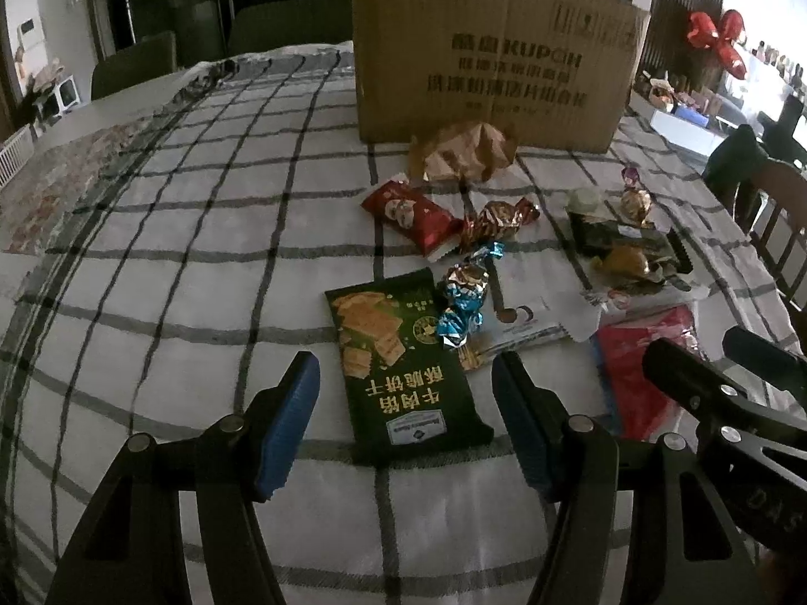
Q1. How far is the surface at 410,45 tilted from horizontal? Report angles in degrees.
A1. 88

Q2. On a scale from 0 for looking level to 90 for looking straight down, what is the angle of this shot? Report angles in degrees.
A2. 55

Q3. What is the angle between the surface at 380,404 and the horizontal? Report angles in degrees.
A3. 4

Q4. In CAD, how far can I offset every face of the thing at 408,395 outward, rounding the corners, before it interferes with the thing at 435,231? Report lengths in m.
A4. 0.013

